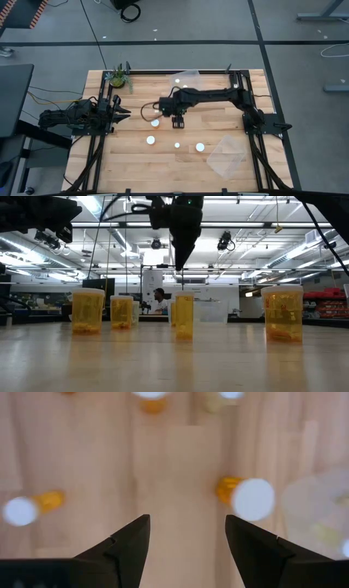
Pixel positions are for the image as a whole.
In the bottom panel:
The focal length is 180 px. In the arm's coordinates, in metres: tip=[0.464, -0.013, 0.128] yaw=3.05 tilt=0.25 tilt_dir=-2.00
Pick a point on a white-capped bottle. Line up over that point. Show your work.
White-capped bottle: pixel (250, 497)
Going straight down, the gripper lands at: (173, 493)
Gap right in the image ≈ 0.073 m
Gap up in the image ≈ 0.004 m
Image right, in the arm's axes = (cos(yaw), sin(yaw)) = (cos(3.05), sin(3.05)) = (-0.996, 0.091)
Image up, in the arm's axes = (-sin(yaw), cos(yaw)) = (-0.091, -0.996)
Move = gap right × image right + gap up × image up = 0.073 × (-0.996, 0.091) + 0.004 × (-0.091, -0.996) = (-0.073, 0.003) m
New position = tip + move = (0.464, -0.013) + (-0.073, 0.003) = (0.391, -0.010) m
Distance to move = √((-0.073)² + 0.003²) = 0.073 m
Already lined up (within 0.02 m)? 0.073 ≥ 0.02, so no
